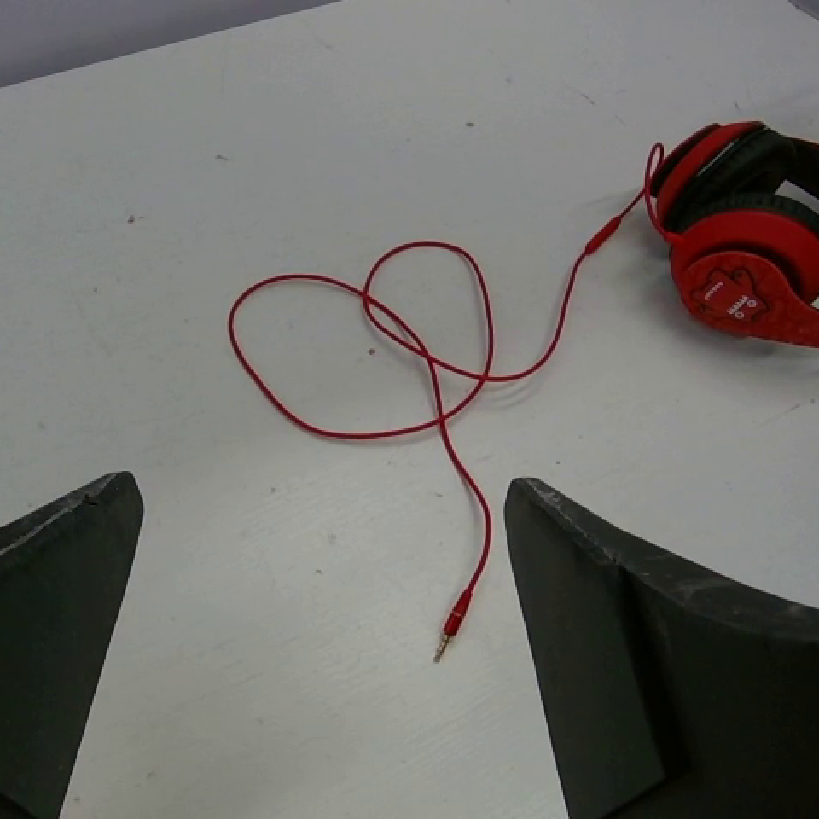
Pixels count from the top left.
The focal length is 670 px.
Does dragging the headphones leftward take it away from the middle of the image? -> No
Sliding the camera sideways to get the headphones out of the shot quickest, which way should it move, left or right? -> Left
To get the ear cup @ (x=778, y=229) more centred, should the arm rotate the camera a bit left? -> No
